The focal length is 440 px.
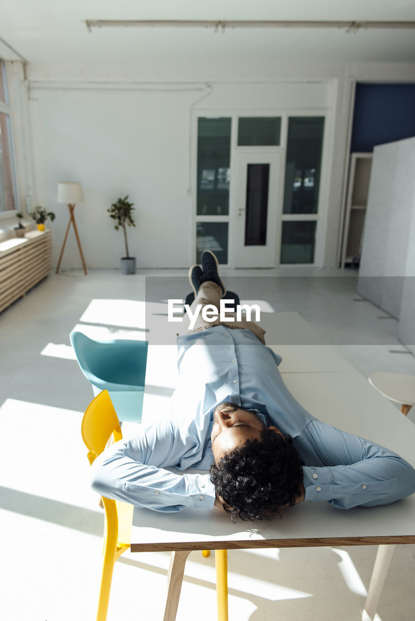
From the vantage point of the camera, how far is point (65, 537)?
1.88 metres

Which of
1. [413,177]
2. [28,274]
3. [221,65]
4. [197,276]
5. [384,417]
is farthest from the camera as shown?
[221,65]

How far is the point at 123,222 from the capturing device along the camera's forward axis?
752cm

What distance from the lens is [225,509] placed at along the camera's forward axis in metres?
1.20

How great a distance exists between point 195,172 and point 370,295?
11.9ft

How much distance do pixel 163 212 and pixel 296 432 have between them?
263 inches

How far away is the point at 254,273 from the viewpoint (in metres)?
7.73

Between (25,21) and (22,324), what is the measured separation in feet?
12.2

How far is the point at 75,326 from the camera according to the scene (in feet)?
15.5

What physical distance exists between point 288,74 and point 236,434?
737 cm

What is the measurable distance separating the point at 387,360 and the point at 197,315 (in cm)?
222

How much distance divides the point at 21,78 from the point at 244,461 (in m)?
7.78

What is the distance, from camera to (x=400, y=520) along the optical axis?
1.18 metres

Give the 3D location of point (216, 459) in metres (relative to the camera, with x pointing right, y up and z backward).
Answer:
(0.03, -0.44, -1.30)

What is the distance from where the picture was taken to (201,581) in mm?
1685

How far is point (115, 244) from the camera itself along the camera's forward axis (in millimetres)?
7793

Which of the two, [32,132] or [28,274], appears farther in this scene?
[32,132]

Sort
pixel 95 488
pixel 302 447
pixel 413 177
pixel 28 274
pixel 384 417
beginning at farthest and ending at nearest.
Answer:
pixel 28 274 → pixel 413 177 → pixel 384 417 → pixel 302 447 → pixel 95 488

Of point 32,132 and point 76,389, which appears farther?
point 32,132

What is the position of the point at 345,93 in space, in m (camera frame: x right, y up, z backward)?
(2.30, 3.61, -7.25)

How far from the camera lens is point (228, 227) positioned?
7.87 m

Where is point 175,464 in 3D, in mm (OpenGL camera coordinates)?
(-106, -505, -1433)

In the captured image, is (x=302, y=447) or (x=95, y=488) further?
(x=302, y=447)
